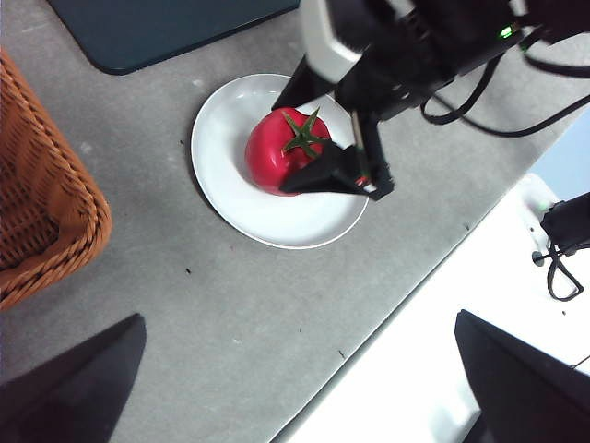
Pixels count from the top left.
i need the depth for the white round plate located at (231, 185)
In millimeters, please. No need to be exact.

397

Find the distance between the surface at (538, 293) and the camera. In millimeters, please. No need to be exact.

501

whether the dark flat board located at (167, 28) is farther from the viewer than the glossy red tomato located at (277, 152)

yes

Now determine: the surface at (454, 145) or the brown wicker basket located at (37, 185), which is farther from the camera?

surface at (454, 145)

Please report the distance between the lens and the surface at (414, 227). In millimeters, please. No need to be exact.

465

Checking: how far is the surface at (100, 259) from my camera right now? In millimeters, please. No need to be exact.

340

